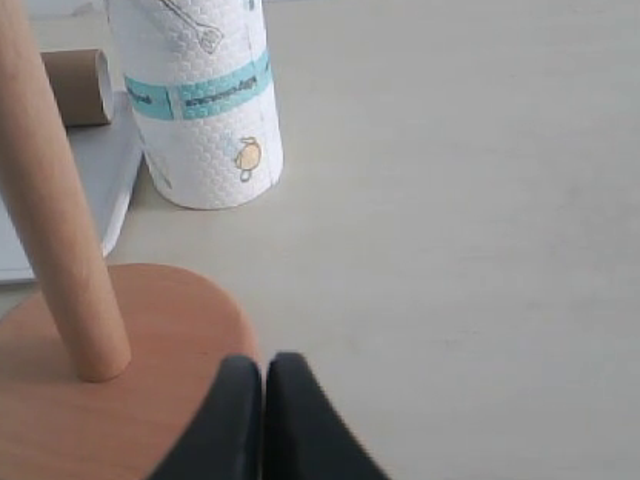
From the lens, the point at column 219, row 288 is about 0.354 m away.
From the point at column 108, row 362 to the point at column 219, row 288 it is 0.067 m.
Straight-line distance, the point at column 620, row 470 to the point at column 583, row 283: 0.099 m.
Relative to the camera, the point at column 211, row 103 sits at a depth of 0.391 m.
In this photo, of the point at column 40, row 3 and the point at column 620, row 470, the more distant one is the point at column 40, row 3.
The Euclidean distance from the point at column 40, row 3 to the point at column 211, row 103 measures 0.367 m.
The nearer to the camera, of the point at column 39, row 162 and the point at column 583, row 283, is the point at column 39, row 162.
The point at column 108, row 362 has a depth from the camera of 0.306 m.
